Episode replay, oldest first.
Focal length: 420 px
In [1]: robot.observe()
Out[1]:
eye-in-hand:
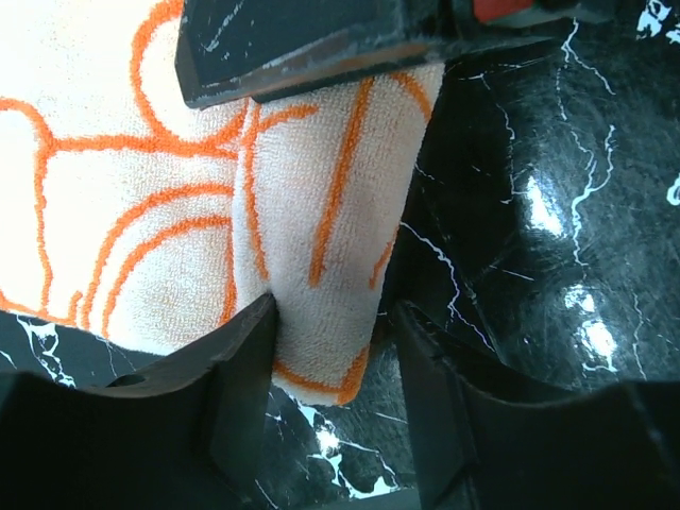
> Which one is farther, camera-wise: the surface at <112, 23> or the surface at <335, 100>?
The surface at <112, 23> is further away.
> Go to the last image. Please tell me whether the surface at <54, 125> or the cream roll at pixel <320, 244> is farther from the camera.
My answer is the surface at <54, 125>.
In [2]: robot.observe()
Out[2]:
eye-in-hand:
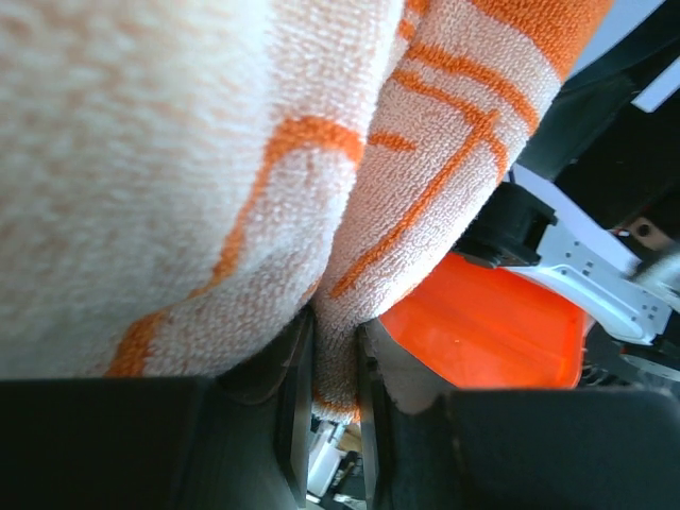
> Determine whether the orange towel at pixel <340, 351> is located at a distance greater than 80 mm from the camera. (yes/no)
Yes.
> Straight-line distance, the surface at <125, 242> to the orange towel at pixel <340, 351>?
About 73 mm.
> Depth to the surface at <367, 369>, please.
Depth: 87 mm.
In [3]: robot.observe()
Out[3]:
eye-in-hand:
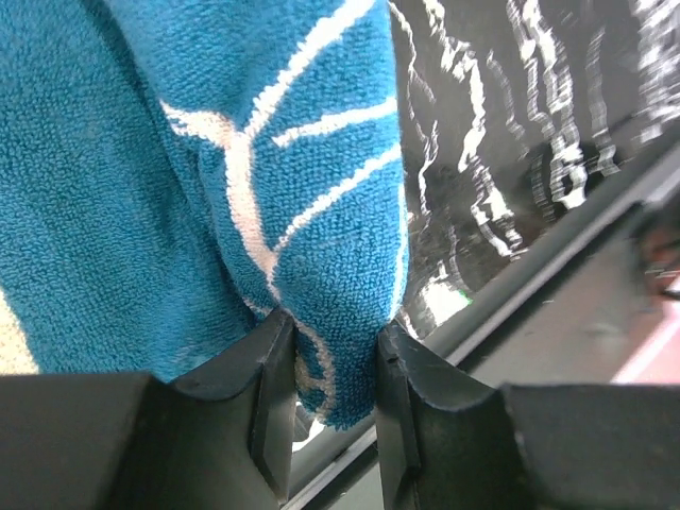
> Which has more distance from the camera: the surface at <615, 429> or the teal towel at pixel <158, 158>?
It would be the teal towel at pixel <158, 158>.
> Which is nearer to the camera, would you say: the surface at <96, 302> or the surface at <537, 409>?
The surface at <537, 409> is closer to the camera.
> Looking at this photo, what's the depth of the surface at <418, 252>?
It's roughly 207 mm from the lens.
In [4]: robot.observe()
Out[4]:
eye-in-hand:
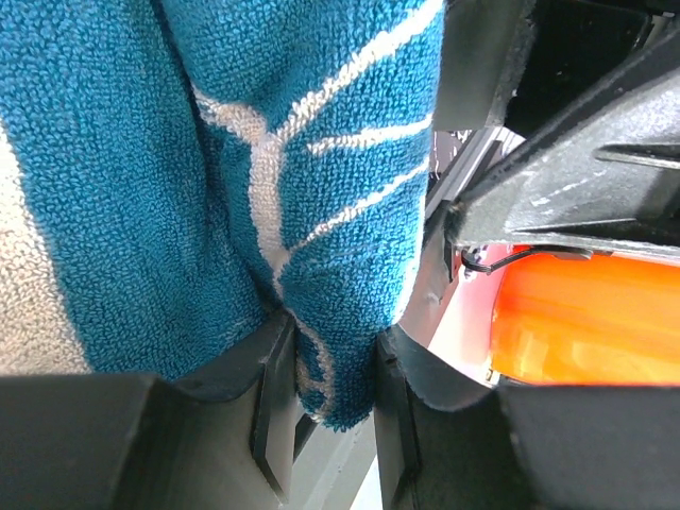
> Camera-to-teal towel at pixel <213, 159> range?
119 mm or so.
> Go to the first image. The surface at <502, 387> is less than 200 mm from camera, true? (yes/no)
Yes.
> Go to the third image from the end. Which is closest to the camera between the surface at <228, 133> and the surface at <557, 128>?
The closer one is the surface at <228, 133>.
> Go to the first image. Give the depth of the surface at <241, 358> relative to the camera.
That's 93 mm.
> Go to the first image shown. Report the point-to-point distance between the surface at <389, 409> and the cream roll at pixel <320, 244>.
Roughly 79 mm in a straight line.
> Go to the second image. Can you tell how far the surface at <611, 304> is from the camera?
Roughly 449 mm from the viewpoint.
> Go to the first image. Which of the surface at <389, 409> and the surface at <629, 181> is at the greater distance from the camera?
the surface at <389, 409>
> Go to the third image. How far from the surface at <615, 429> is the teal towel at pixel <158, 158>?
~129 mm
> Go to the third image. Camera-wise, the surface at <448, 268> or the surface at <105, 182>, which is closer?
the surface at <105, 182>
